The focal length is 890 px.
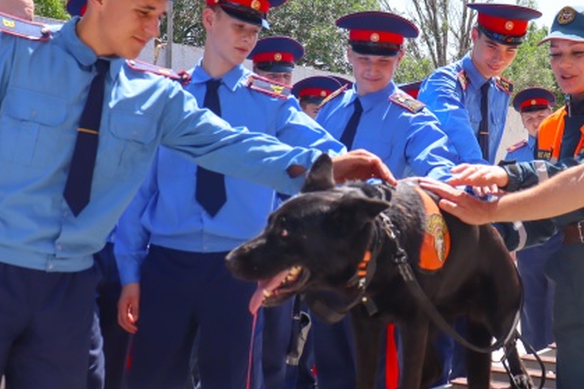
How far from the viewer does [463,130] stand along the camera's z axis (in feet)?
15.7

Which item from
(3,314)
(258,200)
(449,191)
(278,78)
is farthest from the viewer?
(278,78)

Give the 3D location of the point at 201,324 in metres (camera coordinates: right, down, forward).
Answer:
(-0.39, 0.55, 3.81)

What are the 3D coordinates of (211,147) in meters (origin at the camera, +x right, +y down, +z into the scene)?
(-0.30, -0.17, 3.26)

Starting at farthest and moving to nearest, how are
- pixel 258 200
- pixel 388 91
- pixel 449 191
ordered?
1. pixel 388 91
2. pixel 258 200
3. pixel 449 191

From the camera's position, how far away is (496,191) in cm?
353

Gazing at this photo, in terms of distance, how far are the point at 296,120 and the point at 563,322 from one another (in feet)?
4.90

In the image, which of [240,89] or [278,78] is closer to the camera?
[240,89]

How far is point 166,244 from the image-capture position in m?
3.87

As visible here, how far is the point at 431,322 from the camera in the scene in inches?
140

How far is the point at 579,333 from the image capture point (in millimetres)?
3706

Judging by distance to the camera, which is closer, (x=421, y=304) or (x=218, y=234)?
(x=421, y=304)

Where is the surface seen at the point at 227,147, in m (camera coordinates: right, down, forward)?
(-0.23, -0.17, 3.26)

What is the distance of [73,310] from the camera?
2.90m

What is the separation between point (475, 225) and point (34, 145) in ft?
5.75

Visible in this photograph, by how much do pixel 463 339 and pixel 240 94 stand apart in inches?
60.1

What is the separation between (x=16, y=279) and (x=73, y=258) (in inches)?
7.5

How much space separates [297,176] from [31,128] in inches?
36.4

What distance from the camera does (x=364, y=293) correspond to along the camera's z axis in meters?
3.01

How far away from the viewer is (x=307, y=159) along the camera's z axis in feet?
10.5

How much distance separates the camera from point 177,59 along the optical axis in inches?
609

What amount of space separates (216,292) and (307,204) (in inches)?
41.8
